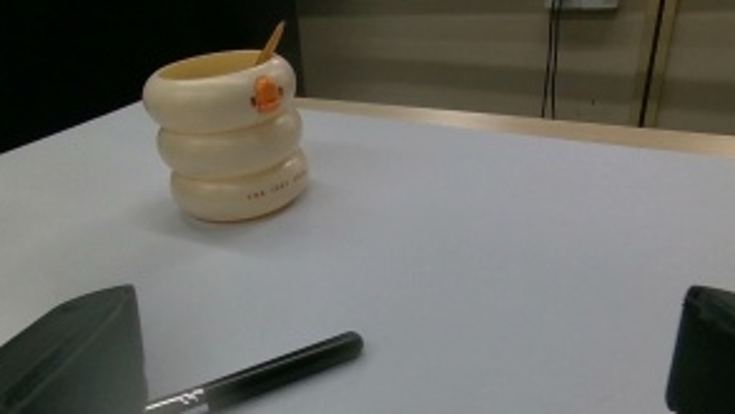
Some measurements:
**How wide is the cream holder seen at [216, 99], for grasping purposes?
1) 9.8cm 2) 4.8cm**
1

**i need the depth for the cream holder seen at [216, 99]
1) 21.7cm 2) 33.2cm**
2

